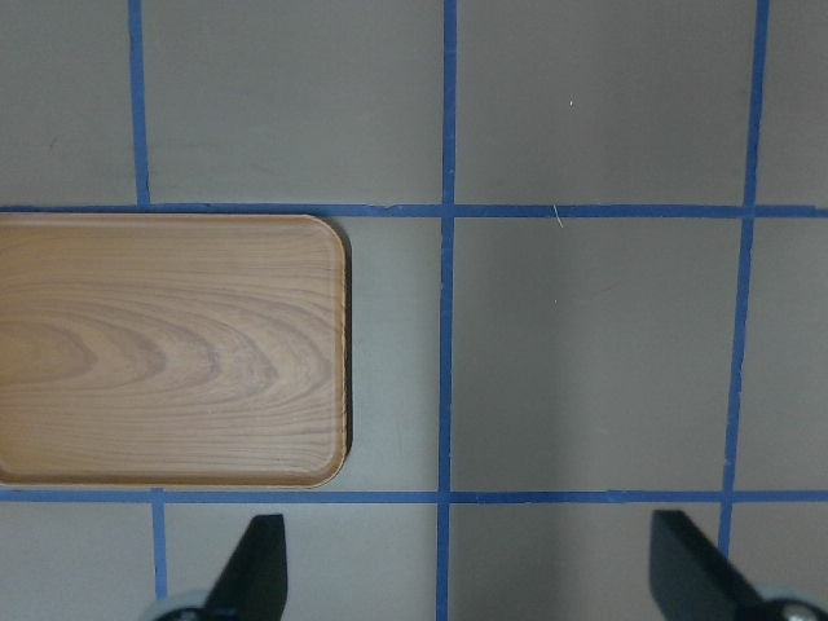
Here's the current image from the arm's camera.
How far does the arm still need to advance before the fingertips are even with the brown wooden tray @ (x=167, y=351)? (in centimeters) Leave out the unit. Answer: 33
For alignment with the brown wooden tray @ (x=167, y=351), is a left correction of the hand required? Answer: yes
